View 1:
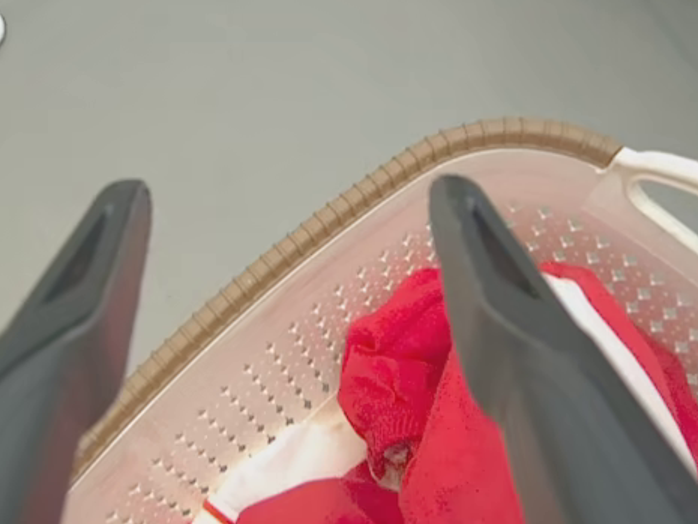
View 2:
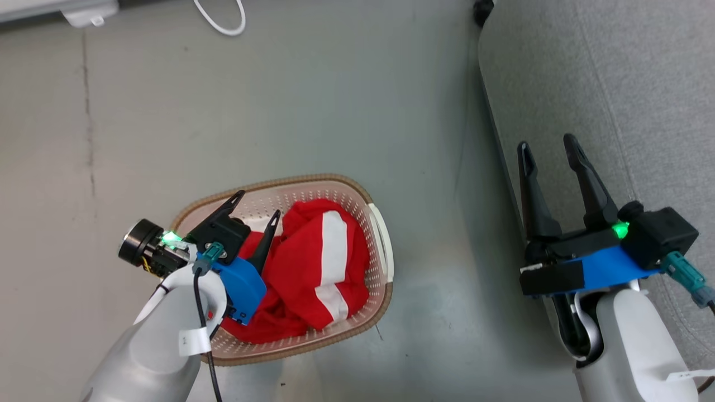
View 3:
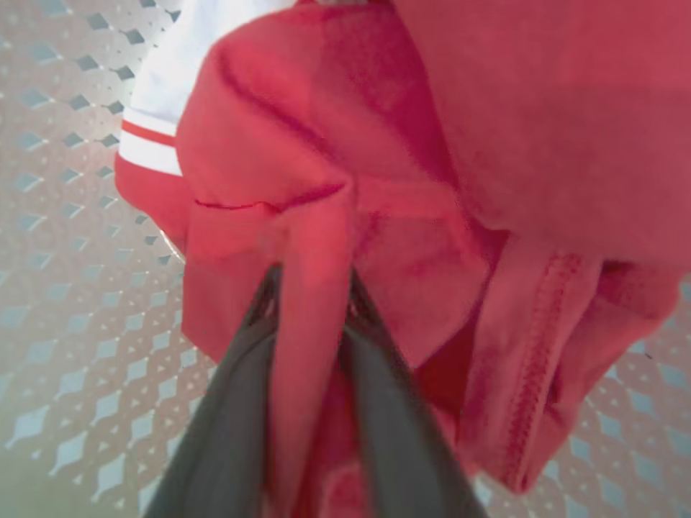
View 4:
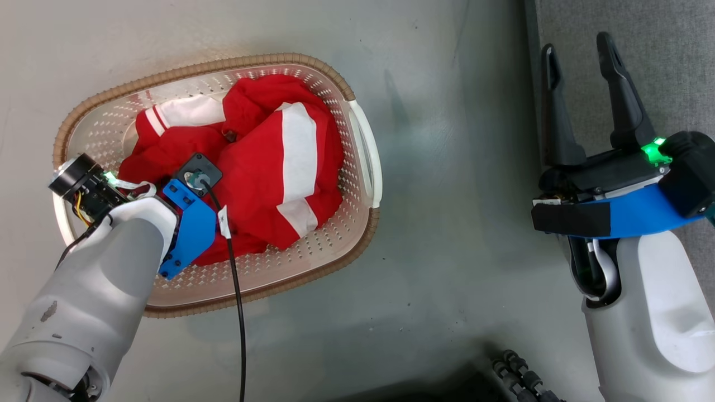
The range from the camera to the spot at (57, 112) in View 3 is 10.6 centimetres.
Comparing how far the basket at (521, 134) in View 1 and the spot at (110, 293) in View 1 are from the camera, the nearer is the spot at (110, 293) in View 1.
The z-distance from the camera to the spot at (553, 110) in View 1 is 46.3 centimetres.
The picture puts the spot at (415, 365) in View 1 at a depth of 34.4 centimetres.
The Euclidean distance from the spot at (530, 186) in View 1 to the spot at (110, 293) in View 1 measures 24.4 centimetres.
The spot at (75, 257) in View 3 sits 11.7 centimetres from the camera.
